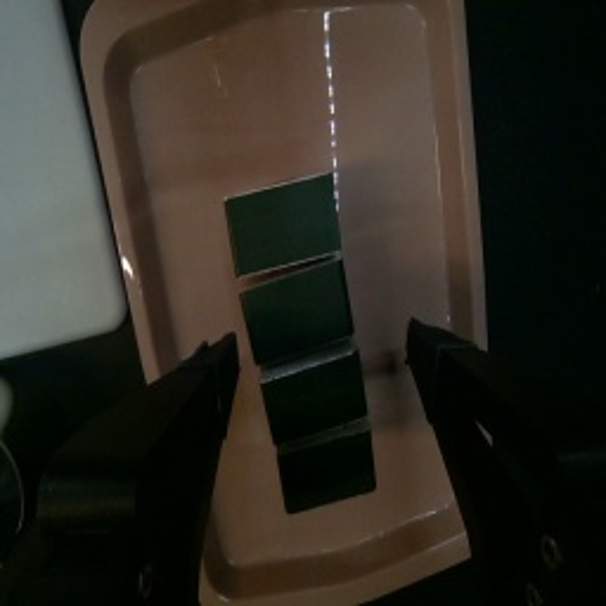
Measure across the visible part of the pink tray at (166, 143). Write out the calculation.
Actual span ≈ 15.7 cm
Edge pixels: (133, 309), (480, 284)
Span in pixels = sqrt((480 - 133)^2 + (309 - 284)^2) = 348 px
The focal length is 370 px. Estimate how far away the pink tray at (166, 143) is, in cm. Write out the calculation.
Depth = focal length * actual span / span in pixels = 370 * 15.7 / 348 = 16.7 cm
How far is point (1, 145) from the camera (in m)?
0.15
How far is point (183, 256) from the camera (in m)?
0.17
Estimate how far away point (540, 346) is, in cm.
18.9
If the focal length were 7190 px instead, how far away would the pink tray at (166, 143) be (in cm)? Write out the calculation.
Depth = focal length * actual span / span in pixels = 7190 * 15.7 / 348 = 324.4 cm
